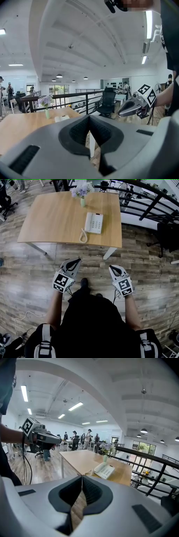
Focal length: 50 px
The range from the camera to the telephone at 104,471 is 0.53 m.
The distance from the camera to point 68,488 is 0.07 m.
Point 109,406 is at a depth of 1.44 m.
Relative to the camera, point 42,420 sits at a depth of 3.66 m.
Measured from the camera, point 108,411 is 1.67 m away.
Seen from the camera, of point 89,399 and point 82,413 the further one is point 82,413.
